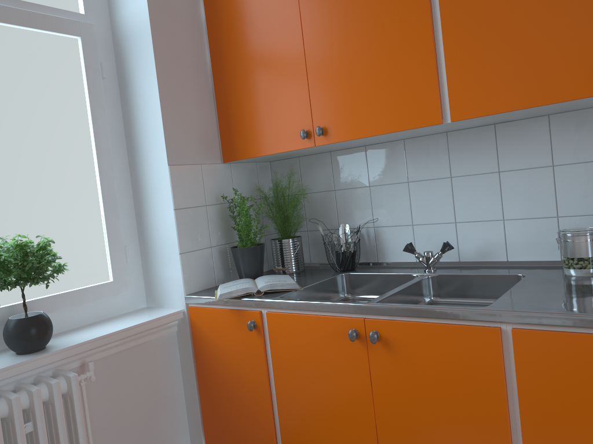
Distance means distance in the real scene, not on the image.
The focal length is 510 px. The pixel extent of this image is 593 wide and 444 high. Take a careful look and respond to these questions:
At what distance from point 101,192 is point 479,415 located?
1.63 meters

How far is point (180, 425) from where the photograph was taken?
7.23 feet

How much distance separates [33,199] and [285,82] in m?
1.08

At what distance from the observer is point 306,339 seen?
178 centimetres

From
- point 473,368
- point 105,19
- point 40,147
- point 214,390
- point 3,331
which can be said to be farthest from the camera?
point 105,19

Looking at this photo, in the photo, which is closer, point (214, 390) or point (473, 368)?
point (473, 368)

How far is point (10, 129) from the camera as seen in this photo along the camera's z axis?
1.89 metres

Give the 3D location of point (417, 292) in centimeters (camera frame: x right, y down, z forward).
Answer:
(51, 28, 192)

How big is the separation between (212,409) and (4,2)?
1.78 metres

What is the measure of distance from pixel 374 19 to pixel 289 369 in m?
1.29

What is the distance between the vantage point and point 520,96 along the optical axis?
1.57m

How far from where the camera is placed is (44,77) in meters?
2.00

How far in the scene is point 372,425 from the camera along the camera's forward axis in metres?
1.66

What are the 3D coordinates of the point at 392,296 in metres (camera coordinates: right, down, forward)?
(0.38, 0.28, 1.76)

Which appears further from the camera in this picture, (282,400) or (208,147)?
(208,147)

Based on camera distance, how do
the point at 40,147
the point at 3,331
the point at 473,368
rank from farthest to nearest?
the point at 40,147
the point at 3,331
the point at 473,368

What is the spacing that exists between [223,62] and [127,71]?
1.39 feet

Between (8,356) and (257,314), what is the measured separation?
0.86 metres

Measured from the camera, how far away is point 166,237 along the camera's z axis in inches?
86.2

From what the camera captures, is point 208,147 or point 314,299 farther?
point 208,147

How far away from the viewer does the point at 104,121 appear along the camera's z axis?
219 centimetres

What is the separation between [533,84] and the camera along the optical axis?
1.54 m

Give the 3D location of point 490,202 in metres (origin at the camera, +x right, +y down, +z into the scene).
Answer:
(0.82, -0.05, 2.00)
